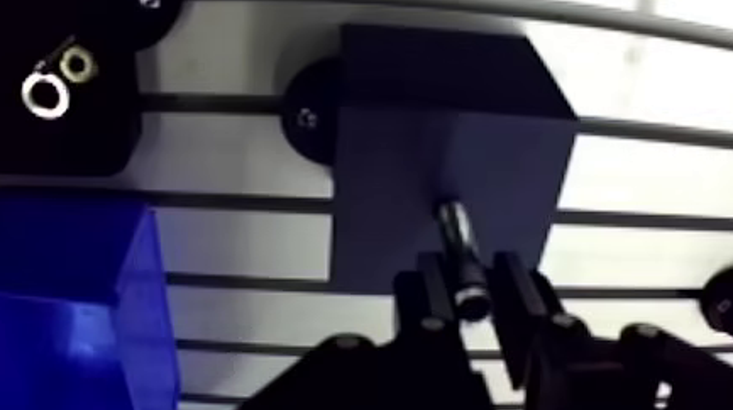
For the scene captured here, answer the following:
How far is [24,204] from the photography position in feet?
0.908

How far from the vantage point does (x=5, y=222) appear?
262 millimetres

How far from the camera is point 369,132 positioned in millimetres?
191

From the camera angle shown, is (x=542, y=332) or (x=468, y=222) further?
(x=468, y=222)

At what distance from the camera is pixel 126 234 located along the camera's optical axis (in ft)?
0.869

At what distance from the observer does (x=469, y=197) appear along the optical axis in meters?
0.205

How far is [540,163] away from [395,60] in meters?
0.060

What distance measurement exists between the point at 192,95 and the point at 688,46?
0.214 metres

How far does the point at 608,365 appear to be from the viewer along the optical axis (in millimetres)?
112

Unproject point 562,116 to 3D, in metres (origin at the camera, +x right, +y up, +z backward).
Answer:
(0.061, 0.028, -0.193)

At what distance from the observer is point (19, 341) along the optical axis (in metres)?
0.318

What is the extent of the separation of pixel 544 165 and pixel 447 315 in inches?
3.05

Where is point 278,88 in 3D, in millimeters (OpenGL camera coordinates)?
(-36, 47, -259)

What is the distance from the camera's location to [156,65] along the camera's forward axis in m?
0.252

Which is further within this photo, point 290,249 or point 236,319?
point 236,319

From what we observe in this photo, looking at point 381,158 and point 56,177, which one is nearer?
point 381,158

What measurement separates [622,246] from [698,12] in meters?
0.127
